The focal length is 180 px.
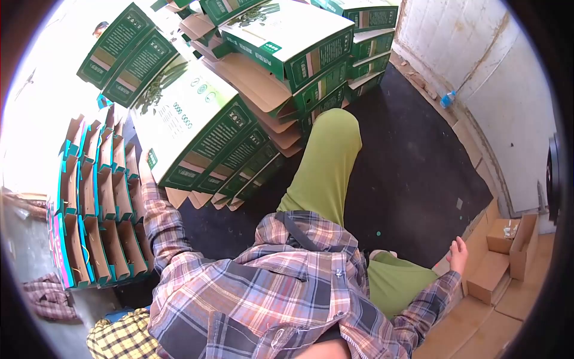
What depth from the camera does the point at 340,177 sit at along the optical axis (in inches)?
17.10

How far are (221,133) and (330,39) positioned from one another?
36.9 centimetres

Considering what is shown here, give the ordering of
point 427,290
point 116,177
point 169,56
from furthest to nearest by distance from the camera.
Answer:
point 116,177 → point 169,56 → point 427,290

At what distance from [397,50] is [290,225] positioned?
4.583 ft

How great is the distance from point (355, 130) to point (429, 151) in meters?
0.690

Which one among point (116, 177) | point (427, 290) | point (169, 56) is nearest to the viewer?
point (427, 290)

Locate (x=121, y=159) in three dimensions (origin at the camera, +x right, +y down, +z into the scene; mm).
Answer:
(-1171, -141, 951)

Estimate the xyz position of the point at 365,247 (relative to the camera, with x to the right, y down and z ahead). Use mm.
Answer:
(379, 311, 725)

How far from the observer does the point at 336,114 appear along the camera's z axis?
410mm

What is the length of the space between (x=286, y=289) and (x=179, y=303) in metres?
0.128

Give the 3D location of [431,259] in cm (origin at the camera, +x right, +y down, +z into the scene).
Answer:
(77.4, 42.1, 64.2)

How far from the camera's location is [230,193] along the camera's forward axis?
2.238 ft

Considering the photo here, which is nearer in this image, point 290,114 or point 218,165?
point 218,165

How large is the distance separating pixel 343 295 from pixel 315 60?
50.5cm

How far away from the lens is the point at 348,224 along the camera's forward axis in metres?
0.766

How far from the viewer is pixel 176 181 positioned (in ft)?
1.279

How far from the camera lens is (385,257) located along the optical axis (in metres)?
0.563

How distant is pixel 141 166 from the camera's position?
0.342m

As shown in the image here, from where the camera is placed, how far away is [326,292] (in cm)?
20.7

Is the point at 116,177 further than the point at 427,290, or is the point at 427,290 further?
the point at 116,177

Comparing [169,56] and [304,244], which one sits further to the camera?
[169,56]

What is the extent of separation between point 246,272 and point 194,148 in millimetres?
282

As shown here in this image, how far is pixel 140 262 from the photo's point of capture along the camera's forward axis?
0.765 metres
